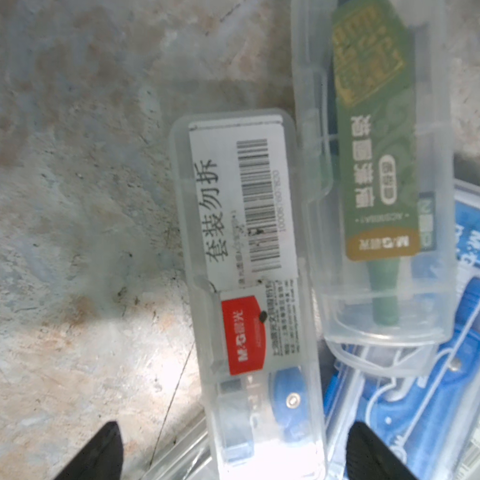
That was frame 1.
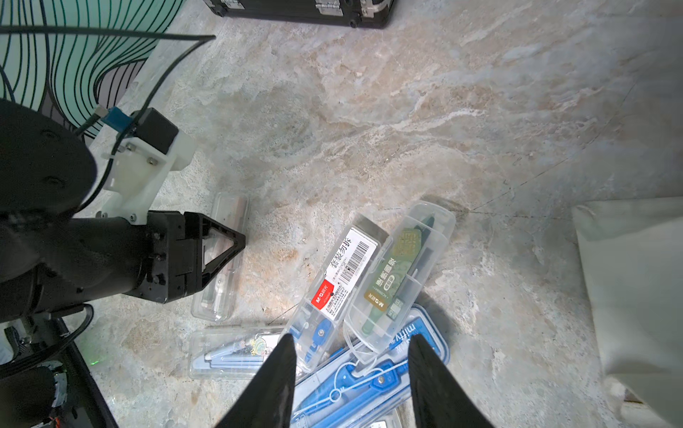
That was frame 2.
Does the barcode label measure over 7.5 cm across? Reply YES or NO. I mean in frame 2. NO.
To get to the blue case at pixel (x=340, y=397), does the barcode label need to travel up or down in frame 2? Down.
